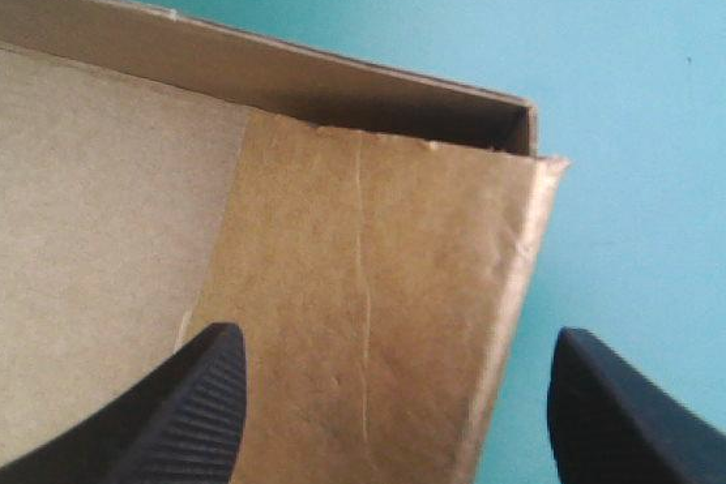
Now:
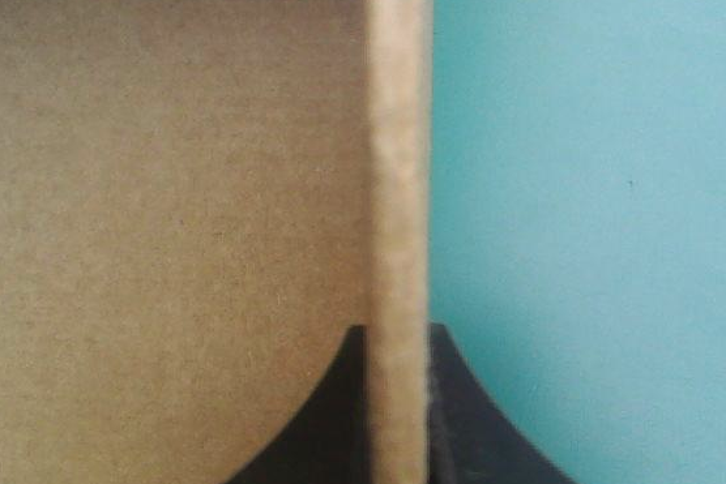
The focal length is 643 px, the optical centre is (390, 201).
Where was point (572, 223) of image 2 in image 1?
[562, 118]
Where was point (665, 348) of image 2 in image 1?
[674, 339]
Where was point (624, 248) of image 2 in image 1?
[640, 171]
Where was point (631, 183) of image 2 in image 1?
[671, 56]
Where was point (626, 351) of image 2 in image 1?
[614, 337]
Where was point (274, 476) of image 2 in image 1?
on the gripper
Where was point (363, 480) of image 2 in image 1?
on the gripper
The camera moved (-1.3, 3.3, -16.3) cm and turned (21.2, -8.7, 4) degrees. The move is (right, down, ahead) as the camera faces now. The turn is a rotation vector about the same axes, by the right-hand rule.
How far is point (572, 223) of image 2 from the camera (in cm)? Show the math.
Same point in image 1: (562, 118)
Lens distortion: small
Corrected for the turn = (562, 118) rotated by (-21.2, 8.7, -4) degrees = (679, 345)
Shift in y = 345 - 223 = 122 px
Pixels from centre = 345 - 201 = 144 px
Depth = (focal length * move down - pixels from centre * move ahead) / shift = (643 * 3.3 - 144 * (-16.3)) / 122 = (2121.9 - (-2347.2)) / 122 = 4469.1 / 122 = 36.6 cm
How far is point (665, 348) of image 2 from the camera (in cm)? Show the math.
Same point in image 1: (674, 339)
Lens distortion: small
Corrected for the turn = (674, 339) rotated by (-21.2, 8.7, -4) degrees = (886, 621)
Shift in y = 621 - 348 = 273 px
Pixels from centre = 621 - 201 = 420 px
Depth = (focal length * move down - pixels from centre * move ahead) / shift = (643 * 3.3 - 420 * (-16.3)) / 273 = (2121.9 - (-6846)) / 273 = 8967.9 / 273 = 32.8 cm
